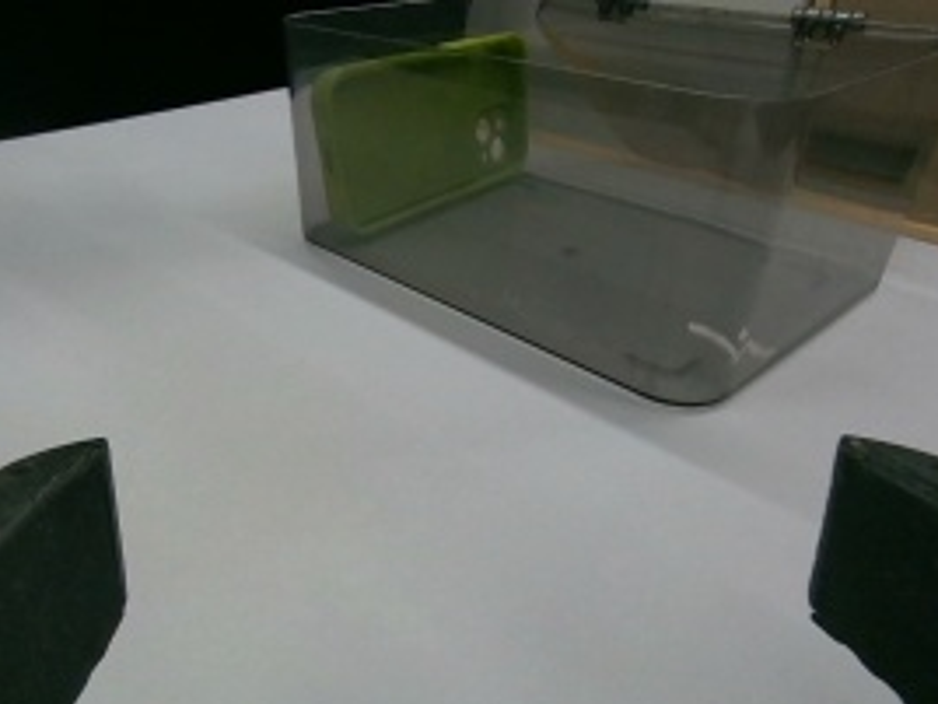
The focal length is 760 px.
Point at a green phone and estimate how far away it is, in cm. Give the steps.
Position in the image: (421, 113)
Edges: (410, 54), (442, 204)
Apparent size = √((442 − 410)² + (204 − 54)²) = 153 px
True size ≈ 5.4 cm
Distance = focal length × true size / apparent size = 760 × 5.4 / 153 = 26.8 cm
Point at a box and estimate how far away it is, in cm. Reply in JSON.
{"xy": [617, 169], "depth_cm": 22.7}
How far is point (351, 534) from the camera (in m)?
0.205
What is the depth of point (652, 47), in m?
0.375
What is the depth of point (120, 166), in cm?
48.6
